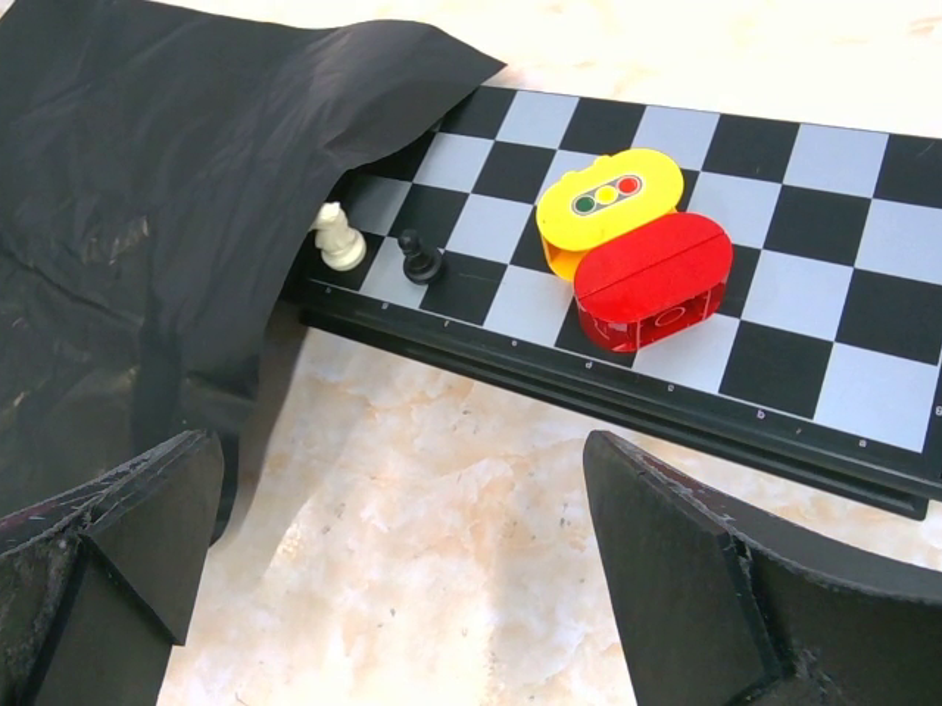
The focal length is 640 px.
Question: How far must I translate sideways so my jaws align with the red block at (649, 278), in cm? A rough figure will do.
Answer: Right: 10 cm

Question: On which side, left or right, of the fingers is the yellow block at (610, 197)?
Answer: Right

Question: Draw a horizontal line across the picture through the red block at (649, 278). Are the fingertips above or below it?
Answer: Below

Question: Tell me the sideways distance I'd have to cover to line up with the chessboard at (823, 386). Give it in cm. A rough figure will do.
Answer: Right: 17 cm

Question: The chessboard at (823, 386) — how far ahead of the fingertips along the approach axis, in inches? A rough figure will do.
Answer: 3 in

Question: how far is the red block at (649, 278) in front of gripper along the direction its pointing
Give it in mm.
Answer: 109 mm

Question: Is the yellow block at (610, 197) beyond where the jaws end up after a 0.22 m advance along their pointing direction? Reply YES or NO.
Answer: NO

